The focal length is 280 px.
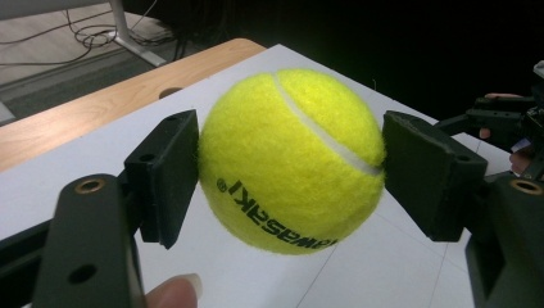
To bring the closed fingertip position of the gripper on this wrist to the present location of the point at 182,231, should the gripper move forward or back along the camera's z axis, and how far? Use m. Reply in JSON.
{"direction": "forward", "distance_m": 0.150}

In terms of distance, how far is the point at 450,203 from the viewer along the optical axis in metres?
0.078

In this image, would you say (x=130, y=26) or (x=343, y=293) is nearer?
(x=343, y=293)

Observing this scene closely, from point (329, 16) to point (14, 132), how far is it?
1.108m

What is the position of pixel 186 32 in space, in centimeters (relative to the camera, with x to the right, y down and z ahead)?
(-58.7, -83.8, 191.3)

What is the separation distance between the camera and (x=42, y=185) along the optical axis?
0.880 ft

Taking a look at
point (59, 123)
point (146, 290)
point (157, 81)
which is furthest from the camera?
point (157, 81)

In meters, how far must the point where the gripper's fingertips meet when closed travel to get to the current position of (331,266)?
0.192

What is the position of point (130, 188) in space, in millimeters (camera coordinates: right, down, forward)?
(-39, 9, 76)

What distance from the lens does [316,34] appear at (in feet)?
4.046

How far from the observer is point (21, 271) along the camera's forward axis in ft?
0.207

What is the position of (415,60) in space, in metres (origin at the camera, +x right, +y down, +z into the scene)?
(0.466, -0.303, 0.900)

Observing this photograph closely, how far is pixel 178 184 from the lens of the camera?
8.8 cm

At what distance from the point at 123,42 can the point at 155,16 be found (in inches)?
10.78

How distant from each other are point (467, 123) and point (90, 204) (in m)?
0.383

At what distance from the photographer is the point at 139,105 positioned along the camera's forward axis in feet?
1.340

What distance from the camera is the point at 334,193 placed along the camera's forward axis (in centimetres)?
8.5

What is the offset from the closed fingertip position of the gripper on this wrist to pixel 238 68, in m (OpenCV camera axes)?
(-0.063, -0.142, 0.371)

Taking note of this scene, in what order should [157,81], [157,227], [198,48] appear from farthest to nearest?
[198,48] > [157,81] > [157,227]

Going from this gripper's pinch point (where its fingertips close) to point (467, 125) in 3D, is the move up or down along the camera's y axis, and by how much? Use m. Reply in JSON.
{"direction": "up", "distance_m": 0.030}

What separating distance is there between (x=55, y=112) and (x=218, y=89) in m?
0.222

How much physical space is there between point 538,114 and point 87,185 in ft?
1.272

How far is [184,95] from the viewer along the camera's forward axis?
403 mm

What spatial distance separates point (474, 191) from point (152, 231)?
9.2 cm

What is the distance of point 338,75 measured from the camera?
521 mm

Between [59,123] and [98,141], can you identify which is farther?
[59,123]

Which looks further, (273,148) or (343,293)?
(343,293)
